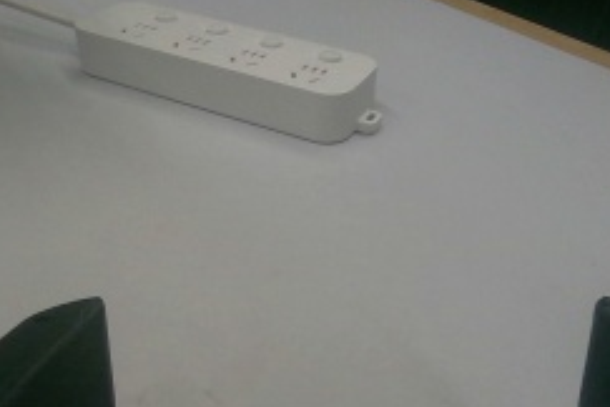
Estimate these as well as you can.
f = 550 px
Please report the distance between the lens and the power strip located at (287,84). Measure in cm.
about 30.8 cm
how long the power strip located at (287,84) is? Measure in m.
about 0.198 m
